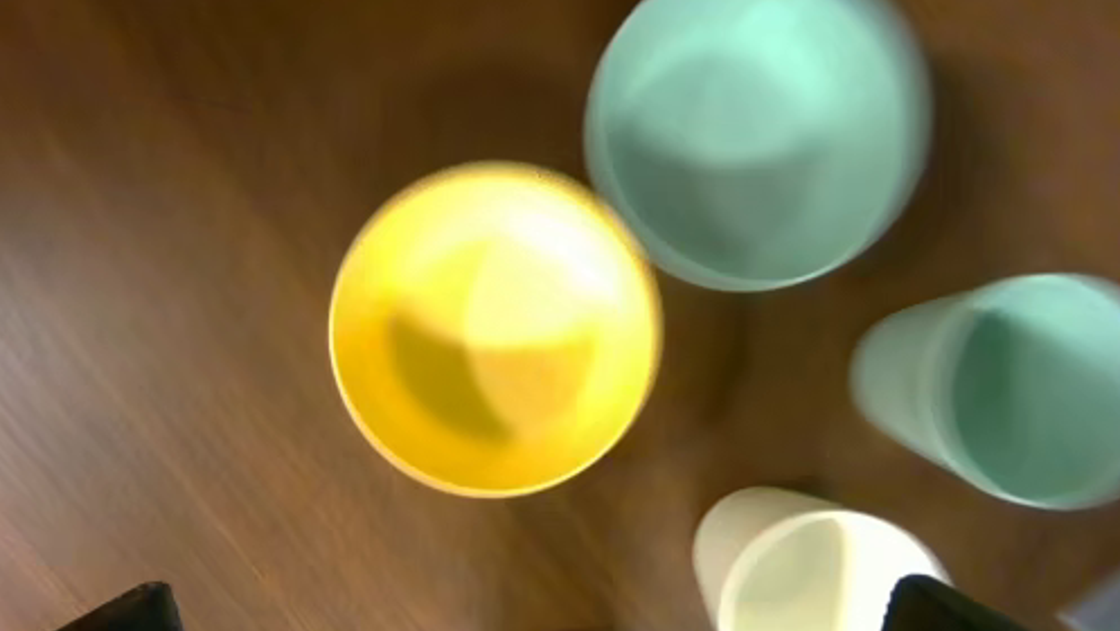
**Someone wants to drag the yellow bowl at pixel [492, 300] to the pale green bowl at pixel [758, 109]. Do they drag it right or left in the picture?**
right

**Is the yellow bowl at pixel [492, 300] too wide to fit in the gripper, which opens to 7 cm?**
Yes.

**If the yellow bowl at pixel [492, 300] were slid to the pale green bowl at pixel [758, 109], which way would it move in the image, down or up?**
up

